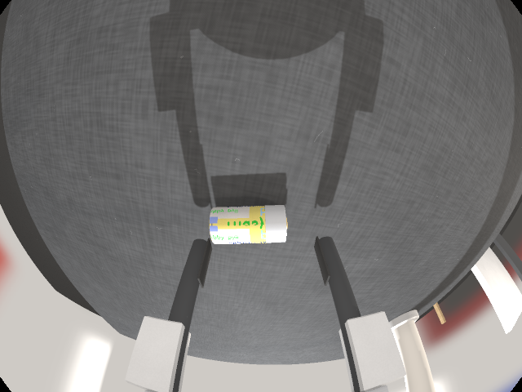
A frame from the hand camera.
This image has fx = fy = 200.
- What is the distance between the camera and the battery at (x=248, y=224)?
a. 0.08 m
b. 0.12 m
- b
- How far into the scene is the surface at (x=282, y=185), counting from the camera?
a. 0.09 m
b. 0.13 m
c. 0.04 m
d. 0.06 m
- b
- Which is the more distant of the surface at (x=330, y=296) and the surface at (x=107, y=168)?
a. the surface at (x=330, y=296)
b. the surface at (x=107, y=168)
- a
- Not the pixel distance, the real one: how far is the battery at (x=248, y=224) from the surface at (x=399, y=125)?
a. 0.25 m
b. 0.12 m
c. 0.03 m
d. 0.06 m
- b
